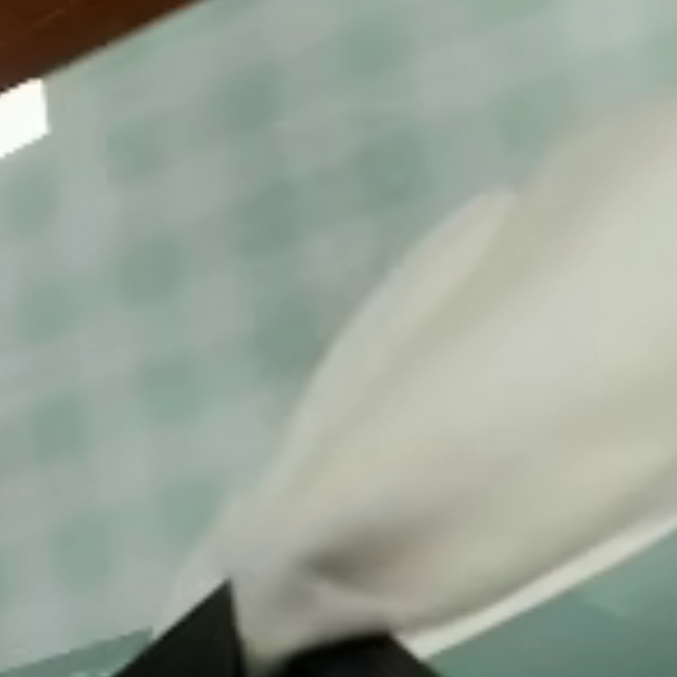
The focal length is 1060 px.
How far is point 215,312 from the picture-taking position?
640mm

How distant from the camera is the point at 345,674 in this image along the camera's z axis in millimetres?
153

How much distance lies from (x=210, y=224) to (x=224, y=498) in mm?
168

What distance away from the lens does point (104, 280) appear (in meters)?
0.67

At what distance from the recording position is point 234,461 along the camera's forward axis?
2.042 ft

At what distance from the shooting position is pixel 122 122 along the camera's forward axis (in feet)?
2.24

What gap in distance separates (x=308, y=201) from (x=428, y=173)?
2.88 inches

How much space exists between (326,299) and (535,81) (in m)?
0.16

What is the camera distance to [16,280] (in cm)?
69.3

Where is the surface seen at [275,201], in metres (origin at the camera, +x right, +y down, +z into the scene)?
(-0.038, -0.082, 0.641)

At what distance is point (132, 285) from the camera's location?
665 millimetres

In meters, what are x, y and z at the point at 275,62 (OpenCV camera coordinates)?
(-0.038, -0.166, 0.651)

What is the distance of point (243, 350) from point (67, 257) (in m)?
0.14

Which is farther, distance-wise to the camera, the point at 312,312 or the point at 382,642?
the point at 312,312

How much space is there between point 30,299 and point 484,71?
1.042 ft

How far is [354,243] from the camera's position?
0.62 m

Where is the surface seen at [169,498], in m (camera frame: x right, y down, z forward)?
(-0.102, 0.097, 0.633)

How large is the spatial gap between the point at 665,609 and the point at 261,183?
1.078ft

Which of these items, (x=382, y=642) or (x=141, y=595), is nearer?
(x=382, y=642)

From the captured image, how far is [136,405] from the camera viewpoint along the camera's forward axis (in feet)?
2.13

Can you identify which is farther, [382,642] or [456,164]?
[456,164]
